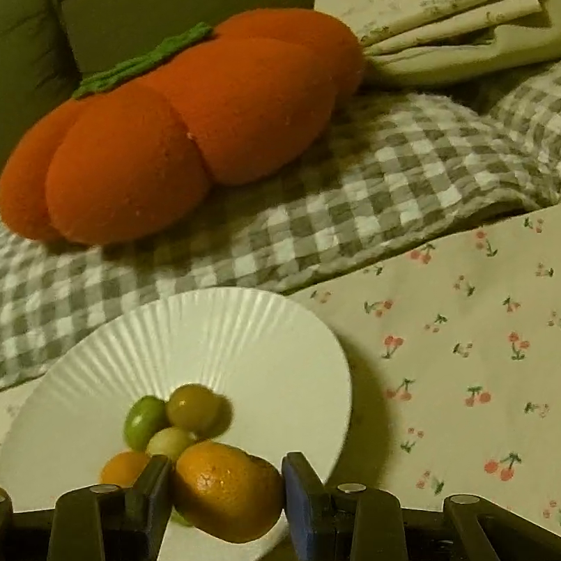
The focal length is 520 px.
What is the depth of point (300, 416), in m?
0.256
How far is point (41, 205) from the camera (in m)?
0.389
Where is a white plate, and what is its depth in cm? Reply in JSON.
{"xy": [256, 348], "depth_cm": 30.3}
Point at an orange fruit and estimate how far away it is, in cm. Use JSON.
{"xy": [229, 493], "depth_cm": 12.4}
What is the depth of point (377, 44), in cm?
45.6
